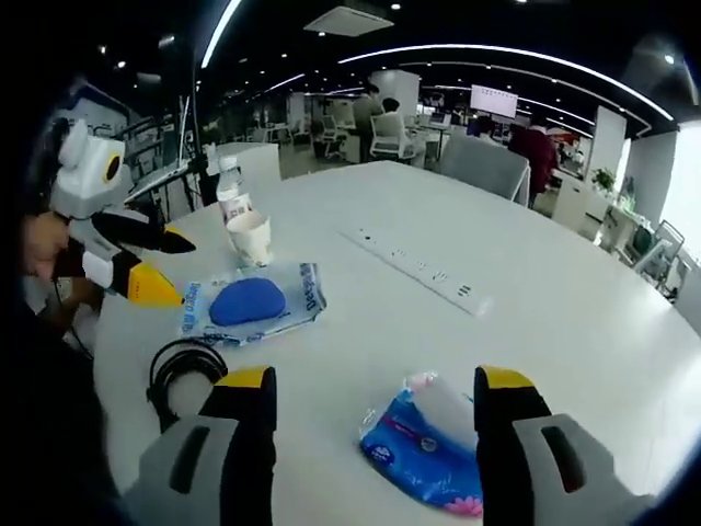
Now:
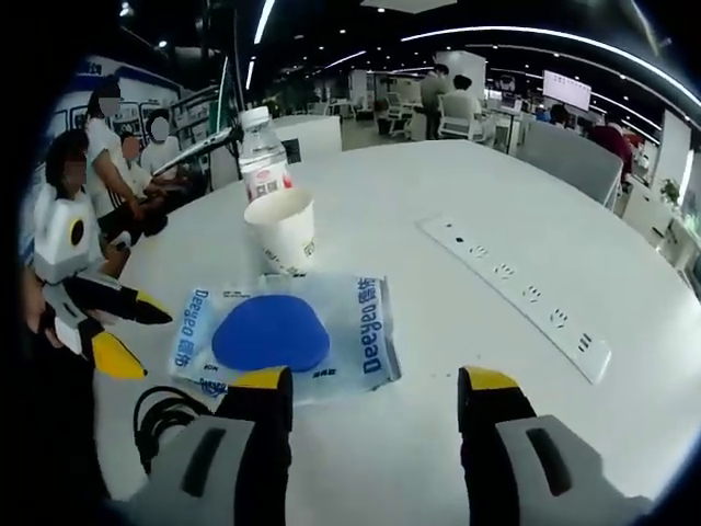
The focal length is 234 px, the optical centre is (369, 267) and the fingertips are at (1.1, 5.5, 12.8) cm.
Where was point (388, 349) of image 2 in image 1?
[319, 294]
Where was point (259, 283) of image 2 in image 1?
[236, 273]
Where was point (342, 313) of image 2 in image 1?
[291, 282]
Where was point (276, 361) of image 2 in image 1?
[254, 314]
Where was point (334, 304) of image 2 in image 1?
[286, 278]
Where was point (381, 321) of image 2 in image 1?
[314, 282]
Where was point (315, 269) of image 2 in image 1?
[273, 261]
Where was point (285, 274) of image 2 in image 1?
[253, 266]
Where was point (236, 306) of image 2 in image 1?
[222, 289]
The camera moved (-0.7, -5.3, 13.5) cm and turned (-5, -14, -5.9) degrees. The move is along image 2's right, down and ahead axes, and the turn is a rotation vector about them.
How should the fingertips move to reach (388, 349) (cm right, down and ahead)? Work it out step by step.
In image 1: (319, 294)
Lens distortion: small
Corrected for the turn = (319, 294) rotated by (5, 14, 5.9) degrees = (376, 271)
Shift in y = 271 - 349 = -78 px
Pixels from centre = 271 - 267 = 4 px
Depth = (focal length × move down - pixels from centre × move ahead) / shift = (234 × (-5.3) - 4 × 13.5) / (-78) = (-1240.2 - 54) / (-78) = -1294.2 / (-78) = 16.6 cm
Right of the camera ≈ 1.4 cm
Down from the camera ≈ 6.0 cm
From the fingertips = (right, down, depth) - fingertips = (1.4, 6.0, 16.6) - (1.1, 5.5, 12.8) = (0.3, 0.5, 3.8) cm
Between the fingers? no
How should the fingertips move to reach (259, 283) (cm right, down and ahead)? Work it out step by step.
In image 1: (236, 273)
Lens distortion: too large to triangulate
Depth by eye ≈ 22.3 cm
Right of the camera ≈ -11.5 cm
Down from the camera ≈ 1.6 cm
From the fingertips = (right, down, depth) - fingertips = (-11.5, 1.6, 22.3) - (1.1, 5.5, 12.8) = (-12.6, -3.9, 9.5) cm
Between the fingers? no
